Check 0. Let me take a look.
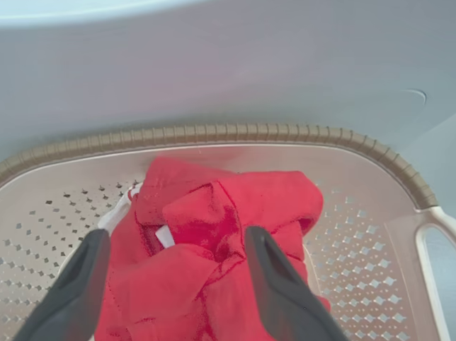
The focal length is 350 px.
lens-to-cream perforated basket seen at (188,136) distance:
20.3 centimeters
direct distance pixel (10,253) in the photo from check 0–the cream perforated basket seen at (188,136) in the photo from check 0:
13.4 centimeters
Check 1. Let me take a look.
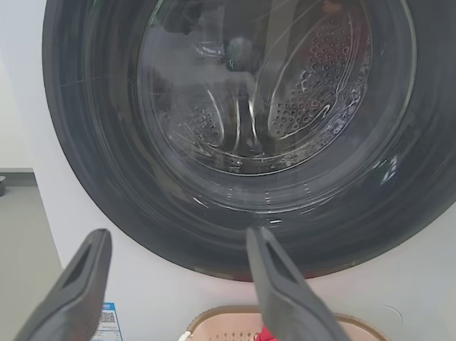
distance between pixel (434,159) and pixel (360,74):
12.1 centimeters
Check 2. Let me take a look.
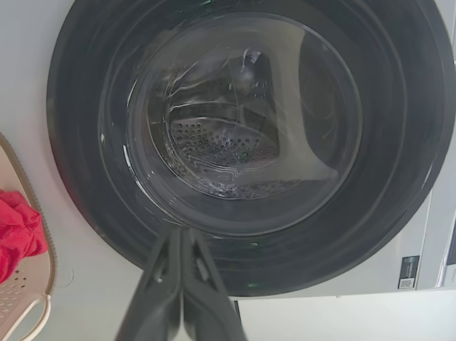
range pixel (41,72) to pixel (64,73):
4.9 centimeters
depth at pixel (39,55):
38.7 centimeters
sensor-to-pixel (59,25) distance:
37.5 centimeters
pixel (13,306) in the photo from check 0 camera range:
19.8 centimeters
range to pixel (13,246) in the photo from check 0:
19.8 centimeters
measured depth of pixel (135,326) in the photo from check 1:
51.5 centimeters
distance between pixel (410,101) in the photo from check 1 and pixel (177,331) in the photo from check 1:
43.6 centimeters
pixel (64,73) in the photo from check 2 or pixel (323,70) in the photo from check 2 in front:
pixel (64,73) in the photo from check 2
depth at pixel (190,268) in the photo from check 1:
43.9 centimeters
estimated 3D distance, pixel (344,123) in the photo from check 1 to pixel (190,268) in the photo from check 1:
25.7 centimeters
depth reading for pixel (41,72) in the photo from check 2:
39.5 centimeters
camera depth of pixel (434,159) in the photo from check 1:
39.7 centimeters
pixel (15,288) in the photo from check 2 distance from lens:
42.5 centimeters
